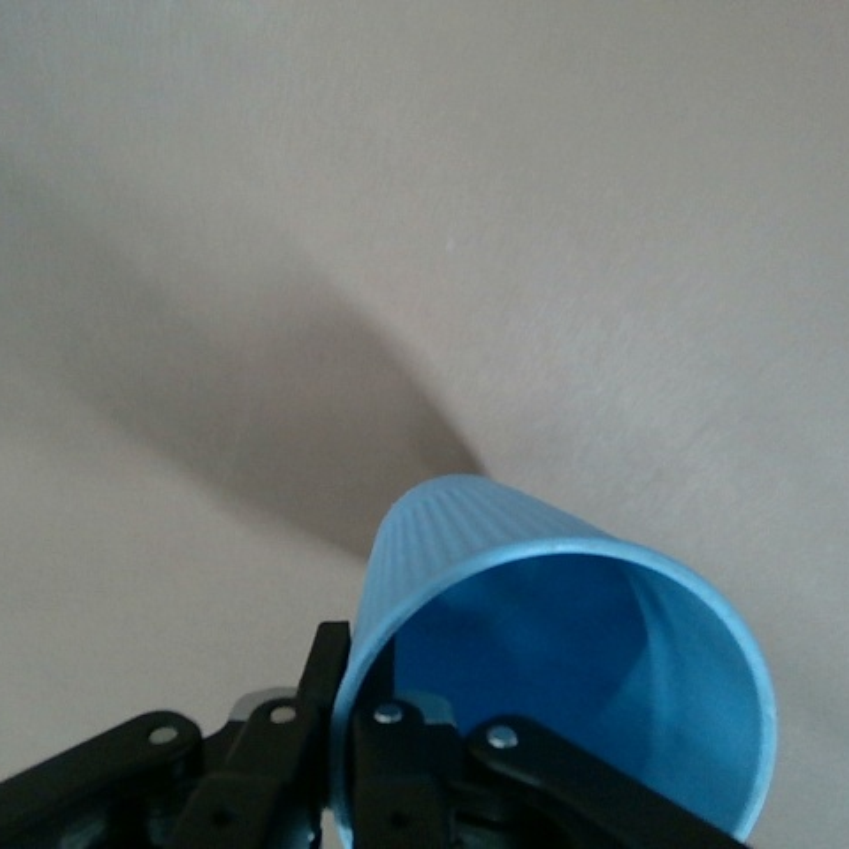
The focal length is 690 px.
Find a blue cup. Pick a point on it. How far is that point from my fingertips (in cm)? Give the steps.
Where the fingertips would meet: at (353, 691), depth: about 16.4 cm
Blue cup: at (515, 609), depth: about 21.6 cm
Forward = object depth - fingertip depth = 21.6 - 16.4 = 5.2 cm
Right of the fingertips: about 4.8 cm
Down from the fingertips: about -0.6 cm
Distance = sqrt(forward^2 + right^2 + down^2) = sqrt(5.2^2 + 4.8^2 + (-0.6)^2) = 7.1 cm
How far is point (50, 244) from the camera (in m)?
0.203
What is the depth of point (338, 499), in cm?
23.1
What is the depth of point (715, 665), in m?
0.143
